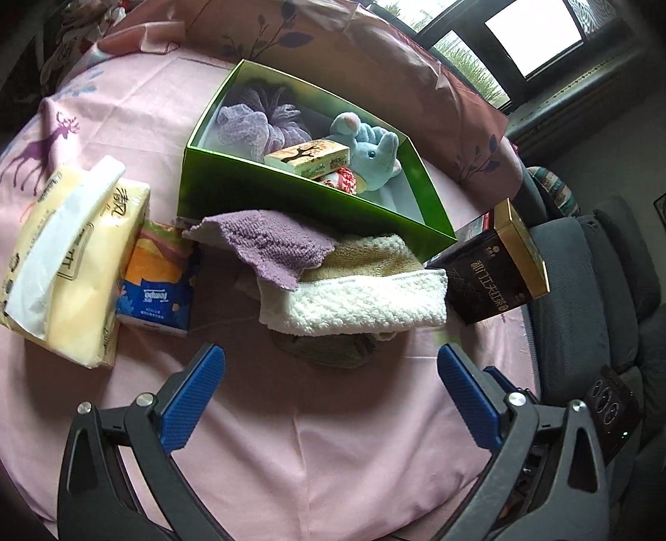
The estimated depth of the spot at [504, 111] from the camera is 102.5 cm.
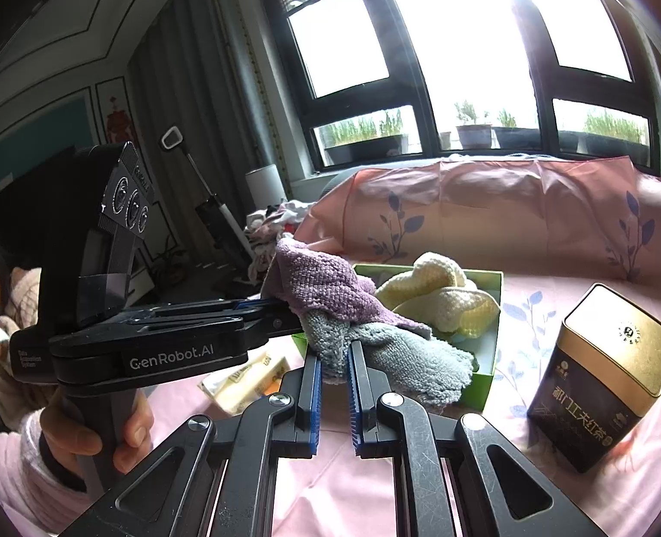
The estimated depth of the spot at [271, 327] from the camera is 12.5 cm.
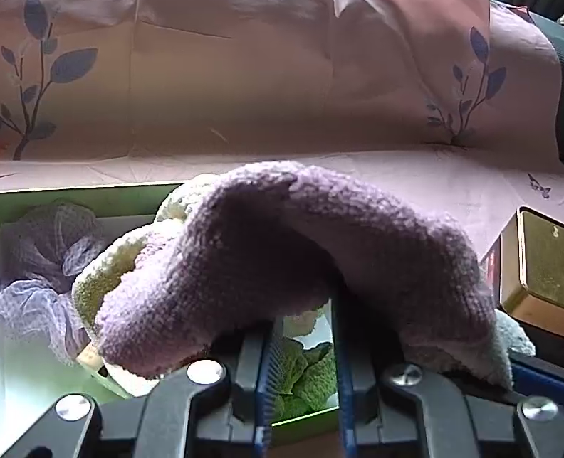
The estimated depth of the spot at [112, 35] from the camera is 41.3 cm.
